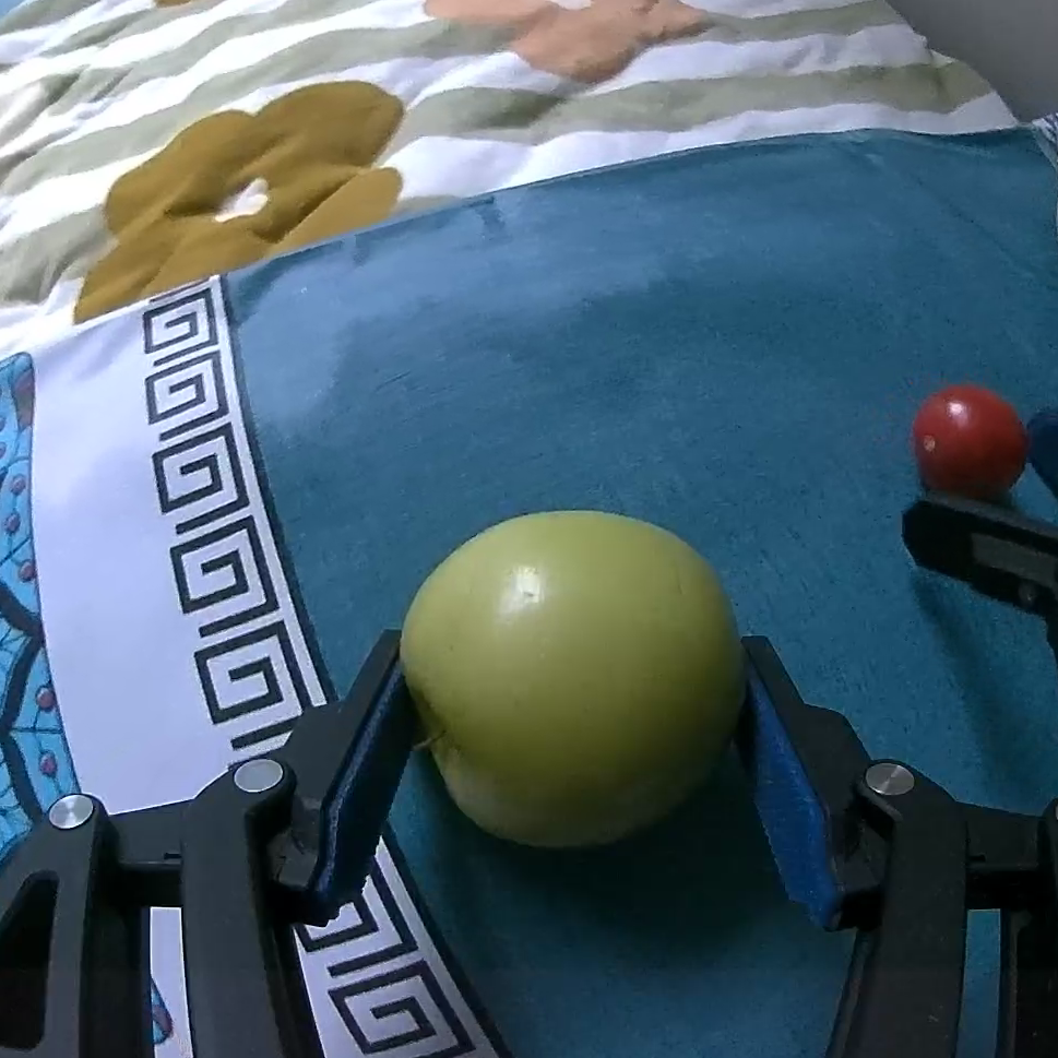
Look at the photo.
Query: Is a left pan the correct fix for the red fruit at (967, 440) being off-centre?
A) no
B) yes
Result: A)
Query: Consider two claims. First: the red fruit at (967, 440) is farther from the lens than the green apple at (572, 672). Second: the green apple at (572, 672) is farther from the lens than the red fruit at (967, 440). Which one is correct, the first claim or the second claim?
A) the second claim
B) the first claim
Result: B)
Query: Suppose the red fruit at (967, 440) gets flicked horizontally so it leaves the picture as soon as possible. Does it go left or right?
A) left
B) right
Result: B)
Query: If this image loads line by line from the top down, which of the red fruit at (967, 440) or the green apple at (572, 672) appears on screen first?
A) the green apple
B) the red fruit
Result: B)
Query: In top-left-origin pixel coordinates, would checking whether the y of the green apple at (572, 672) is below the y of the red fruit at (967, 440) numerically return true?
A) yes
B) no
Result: B)
